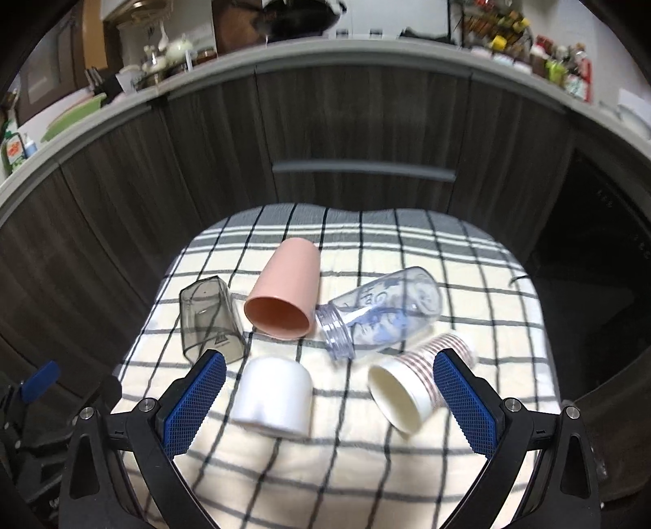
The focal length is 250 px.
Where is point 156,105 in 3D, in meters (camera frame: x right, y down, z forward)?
(-0.594, -0.601, 0.545)

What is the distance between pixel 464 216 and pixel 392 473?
820 mm

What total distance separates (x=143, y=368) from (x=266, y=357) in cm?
20.4

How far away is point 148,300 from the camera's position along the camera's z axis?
70.7 cm

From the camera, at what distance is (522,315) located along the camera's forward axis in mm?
268

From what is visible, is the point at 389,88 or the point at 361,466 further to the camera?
the point at 389,88

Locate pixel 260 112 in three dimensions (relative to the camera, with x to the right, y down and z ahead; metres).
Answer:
(-0.203, -0.500, 0.602)

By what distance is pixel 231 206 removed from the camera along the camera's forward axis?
89.5 centimetres

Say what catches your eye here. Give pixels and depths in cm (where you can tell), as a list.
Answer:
- smoky square glass (209,323)
- pink cup (284,297): 23.2 cm
- white cup (275,392): 17.8 cm
- striped paper cup (415,382): 17.1 cm
- clear jar (382,313)
- checked cloth (325,460): 18.7 cm

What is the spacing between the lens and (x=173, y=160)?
0.721 metres

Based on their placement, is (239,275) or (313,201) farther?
(313,201)

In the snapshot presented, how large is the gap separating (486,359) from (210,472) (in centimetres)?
32.3

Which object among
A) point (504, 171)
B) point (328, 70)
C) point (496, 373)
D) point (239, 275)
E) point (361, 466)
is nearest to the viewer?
point (361, 466)

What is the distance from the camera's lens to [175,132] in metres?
0.655

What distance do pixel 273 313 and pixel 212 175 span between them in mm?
757

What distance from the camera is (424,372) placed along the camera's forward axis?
17.8 cm

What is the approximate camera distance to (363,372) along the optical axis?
24.8 centimetres

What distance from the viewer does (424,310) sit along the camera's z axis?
0.227 m
